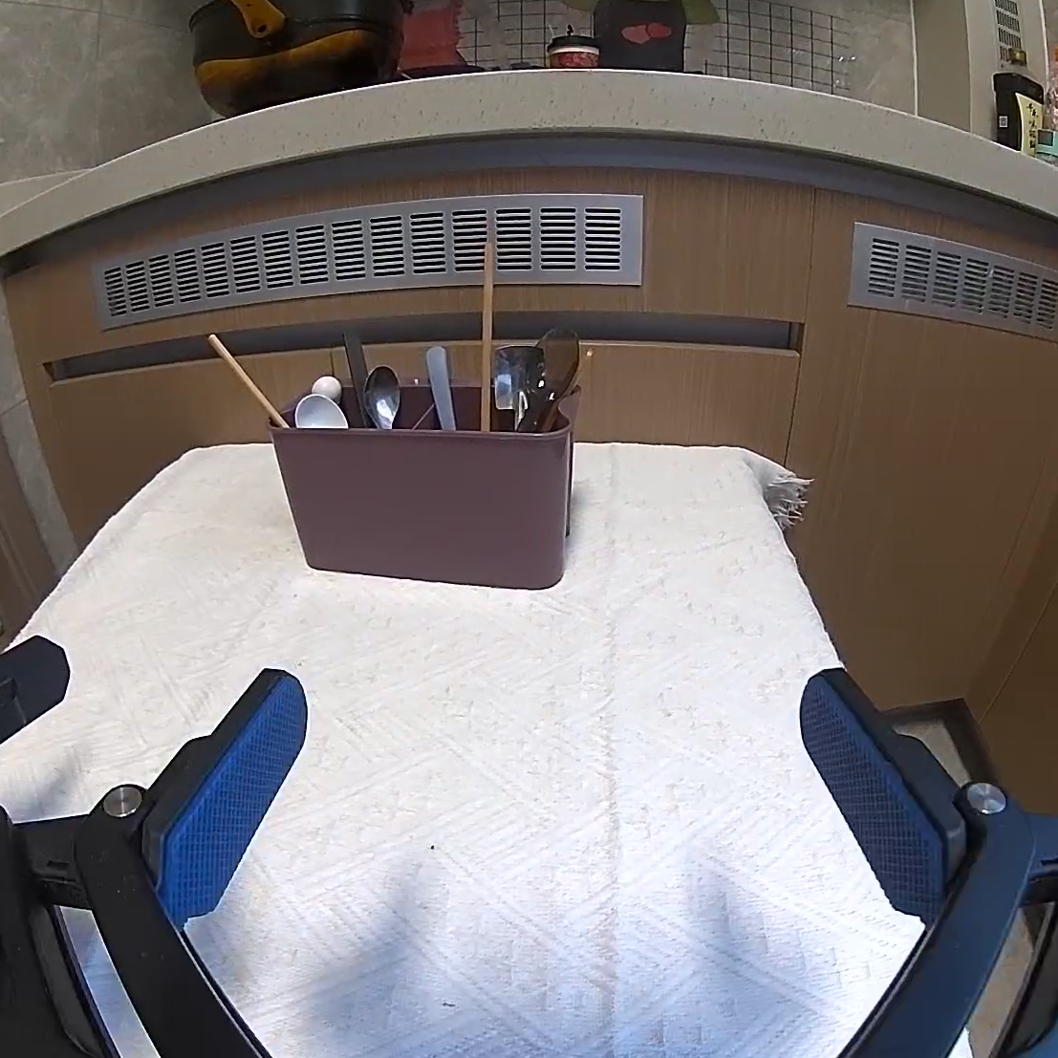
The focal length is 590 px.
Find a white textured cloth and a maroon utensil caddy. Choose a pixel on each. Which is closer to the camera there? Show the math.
White textured cloth: pixel (553, 829), depth ≈ 22.0 cm
Maroon utensil caddy: pixel (421, 505), depth ≈ 33.9 cm
Depths: 22.0 < 33.9
Closer: white textured cloth
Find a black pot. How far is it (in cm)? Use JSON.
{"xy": [341, 39], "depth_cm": 52.1}
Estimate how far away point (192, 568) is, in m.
0.375
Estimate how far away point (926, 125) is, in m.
0.355
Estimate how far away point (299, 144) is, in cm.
40.3
